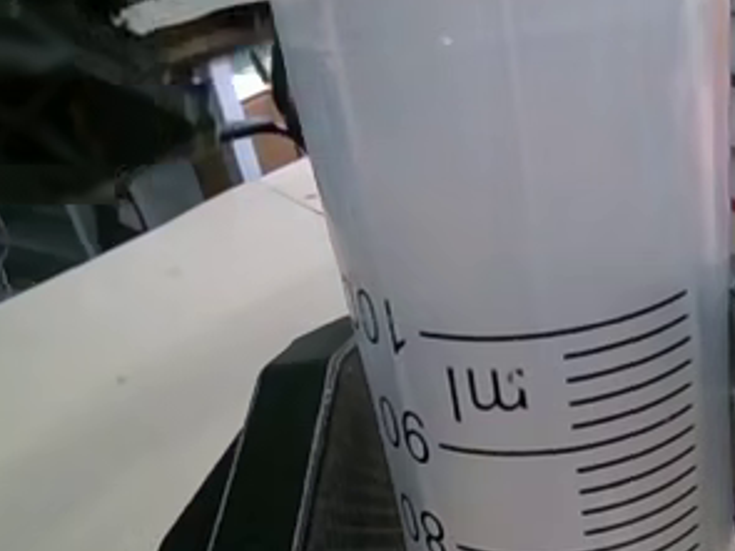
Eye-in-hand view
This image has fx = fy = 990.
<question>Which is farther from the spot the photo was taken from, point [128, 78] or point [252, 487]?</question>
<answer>point [128, 78]</answer>
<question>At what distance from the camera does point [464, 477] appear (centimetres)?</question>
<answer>7.9</answer>
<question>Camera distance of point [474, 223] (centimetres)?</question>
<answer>7.0</answer>
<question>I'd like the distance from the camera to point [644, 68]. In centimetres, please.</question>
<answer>6.7</answer>
